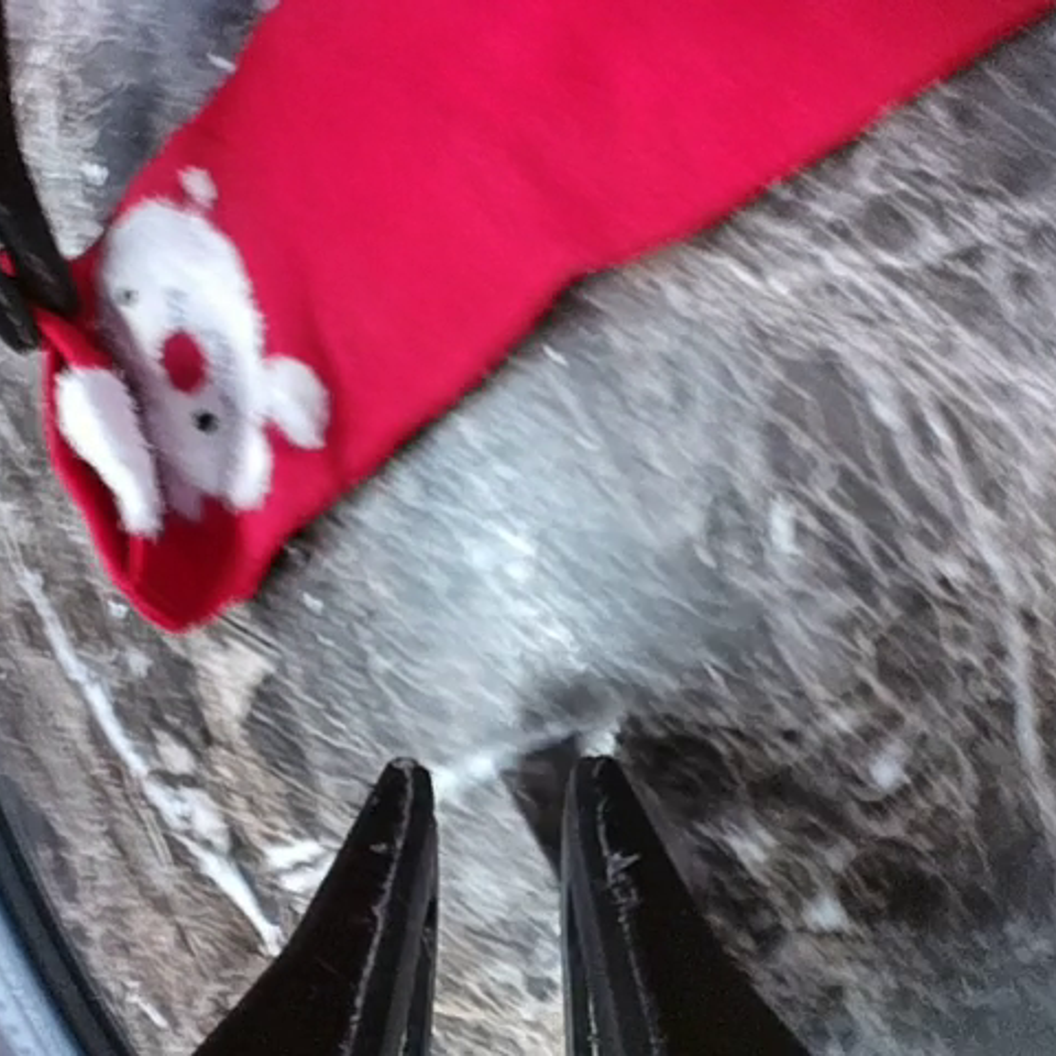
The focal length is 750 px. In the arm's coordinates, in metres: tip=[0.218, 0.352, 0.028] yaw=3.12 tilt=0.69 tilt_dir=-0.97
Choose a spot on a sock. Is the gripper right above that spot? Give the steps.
Sock: at (337, 247)
Where the gripper would land: (564, 749)
Gap right in the picture ~ -0.030 m
Gap up in the picture ~ 0.068 m
Picture right, in the arm's axes = (cos(yaw), sin(yaw)) = (cos(3.12), sin(3.12)) = (-1.000, 0.022)
Picture up, in the arm's axes = (-sin(yaw), cos(yaw)) = (-0.022, -1.000)
Move = gap right * picture right + gap up * picture up = -0.030 * (-1.000, 0.022) + 0.068 * (-0.022, -1.000) = (0.029, -0.069) m
Goal = tip + move = (0.218, 0.352) + (0.029, -0.069) = (0.247, 0.283) m
Distance to move = sqrt(0.029**2 + (-0.069)**2) = 0.075 m
Lined up (within 0.02 m)? 0.075 >= 0.02, so no
